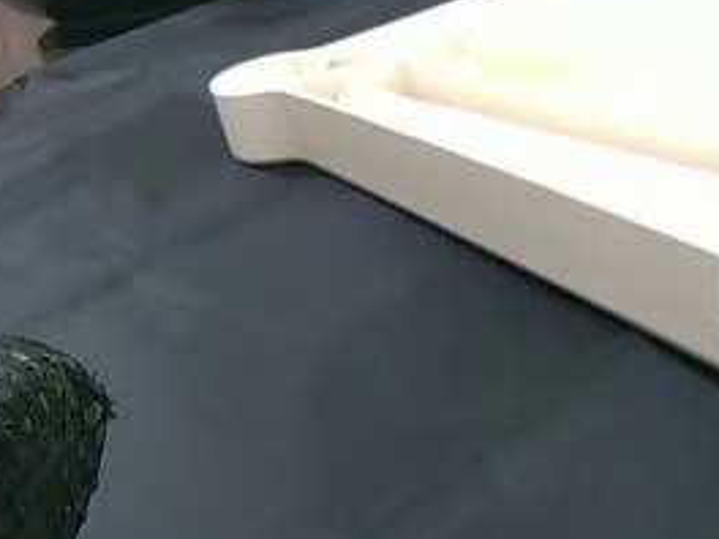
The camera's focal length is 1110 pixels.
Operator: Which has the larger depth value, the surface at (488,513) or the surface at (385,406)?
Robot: The surface at (385,406).
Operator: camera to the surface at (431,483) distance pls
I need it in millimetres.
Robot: 268 mm, roughly.
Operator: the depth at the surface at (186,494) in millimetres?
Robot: Maybe 283 mm.
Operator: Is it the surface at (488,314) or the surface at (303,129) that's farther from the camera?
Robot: The surface at (303,129).
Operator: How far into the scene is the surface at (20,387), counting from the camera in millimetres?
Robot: 85 mm.
